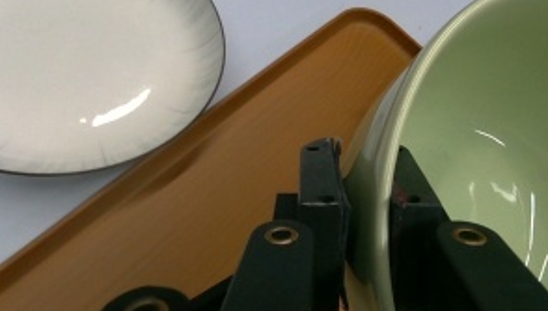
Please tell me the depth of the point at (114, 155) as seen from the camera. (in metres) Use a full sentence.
In this image, the depth of the point at (114, 155) is roughly 0.232 m.
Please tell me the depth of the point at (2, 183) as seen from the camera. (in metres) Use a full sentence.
In this image, the depth of the point at (2, 183) is roughly 0.228 m.
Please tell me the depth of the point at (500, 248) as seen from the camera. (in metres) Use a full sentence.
In this image, the depth of the point at (500, 248) is roughly 0.064 m.
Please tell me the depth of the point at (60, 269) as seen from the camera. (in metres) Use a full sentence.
In this image, the depth of the point at (60, 269) is roughly 0.215 m.
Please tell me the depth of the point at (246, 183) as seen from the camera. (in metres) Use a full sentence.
In this image, the depth of the point at (246, 183) is roughly 0.258 m.
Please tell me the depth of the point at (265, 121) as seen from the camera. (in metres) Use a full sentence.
In this image, the depth of the point at (265, 121) is roughly 0.279 m.
